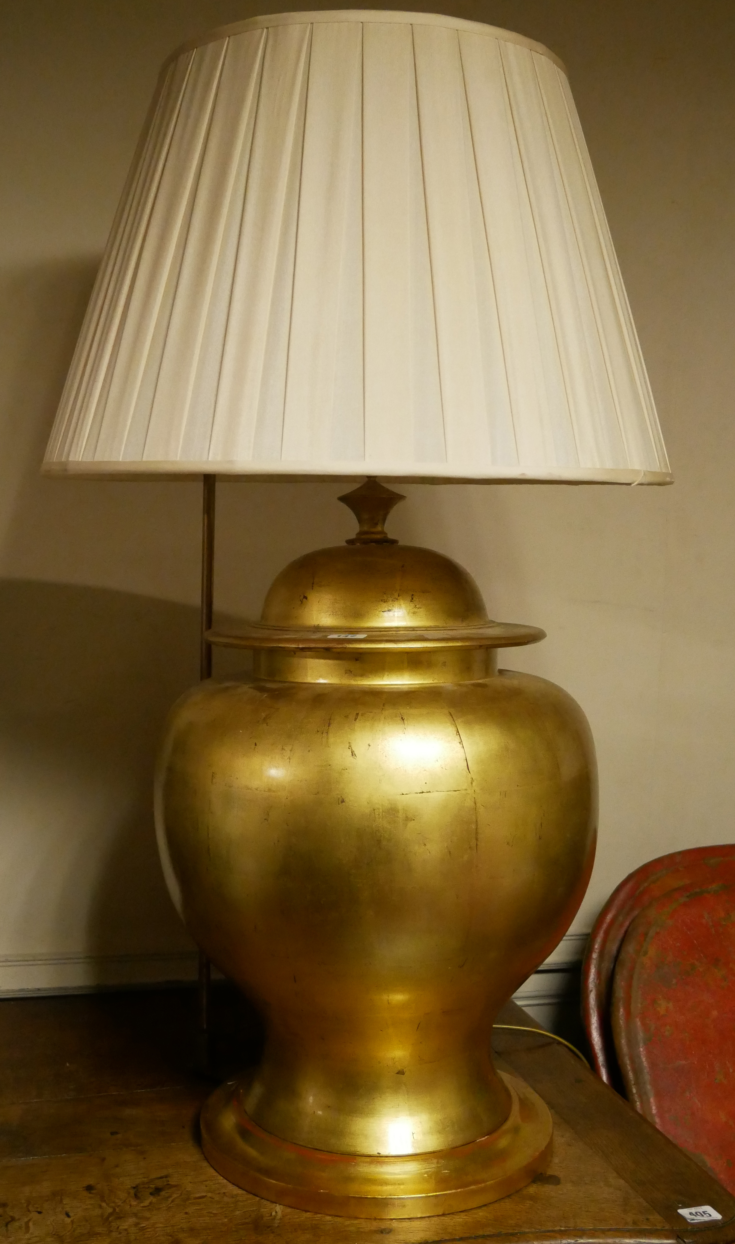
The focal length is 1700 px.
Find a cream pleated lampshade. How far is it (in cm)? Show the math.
Pixel: (358, 269)
Endpoints: (99, 274), (617, 269)
Size in the image = √((617 - 99)² + (274 - 269)²) = 518 px
Actual size ≈ 35.4 cm
Distance = focal length · actual size / size in the image = 1700 · 35.4 / 518 = 116.2 cm
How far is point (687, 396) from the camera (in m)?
1.817
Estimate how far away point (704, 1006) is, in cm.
165.9
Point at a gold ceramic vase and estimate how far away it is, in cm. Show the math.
Pixel: (376, 877)
Endpoints: (376, 484), (381, 1215)
Size in the image = √((381 - 376)² + (1215 - 484)²) = 731 px
Actual size ≈ 54.0 cm
Distance = focal length · actual size / size in the image = 1700 · 54.0 / 731 = 125.6 cm
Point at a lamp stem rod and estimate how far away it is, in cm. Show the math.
Pixel: (208, 674)
Endpoints: (203, 1072), (208, 475)
Size in the image = √((208 - 203)² + (1072 - 475)²) = 597 px
Actual size ≈ 53.2 cm
Distance = focal length · actual size / size in the image = 1700 · 53.2 / 597 = 151.5 cm
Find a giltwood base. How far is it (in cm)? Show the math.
Pixel: (378, 1173)
Endpoints: (209, 1161), (547, 1163)
Size in the image = √((547 - 209)² + (1163 - 1161)²) = 338 px
Actual size ≈ 25.3 cm
Distance = focal length · actual size / size in the image = 1700 · 25.3 / 338 = 127.2 cm
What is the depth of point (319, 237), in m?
1.146
